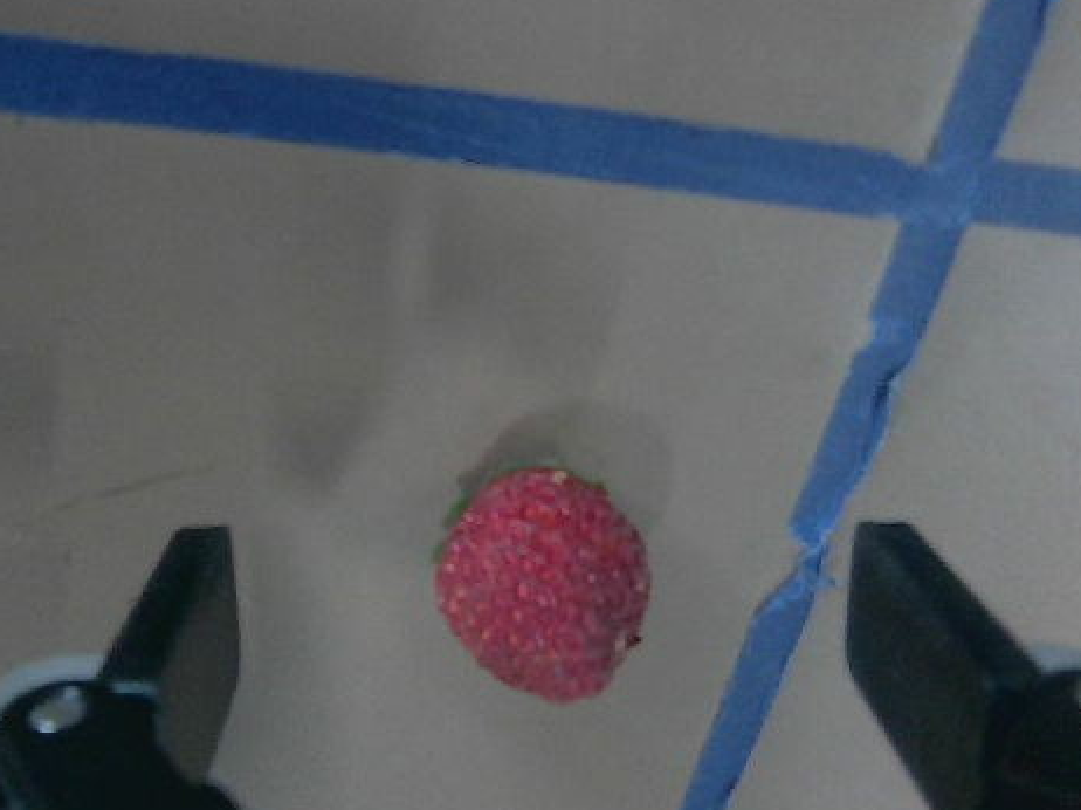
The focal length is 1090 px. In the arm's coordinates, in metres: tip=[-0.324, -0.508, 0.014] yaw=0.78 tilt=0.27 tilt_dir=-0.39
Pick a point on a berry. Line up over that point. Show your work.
Berry: at (544, 581)
Where the gripper would land: (538, 564)
Gap right in the picture ~ -0.001 m
Gap up in the picture ~ 0.005 m
Picture right, in the arm's axes = (cos(yaw), sin(yaw)) = (cos(0.78), sin(0.78)) = (0.711, 0.703)
Picture up, in the arm's axes = (-sin(yaw), cos(yaw)) = (-0.703, 0.711)
Move = gap right * picture right + gap up * picture up = -0.001 * (0.711, 0.703) + 0.005 * (-0.703, 0.711) = (-0.004, 0.003) m
New position = tip + move = (-0.324, -0.508) + (-0.004, 0.003) = (-0.328, -0.505) m
Distance to move = sqrt((-0.004)**2 + 0.003**2) = 0.005 m
Lined up already (within 0.02 m)? 0.005 < 0.02, so yes
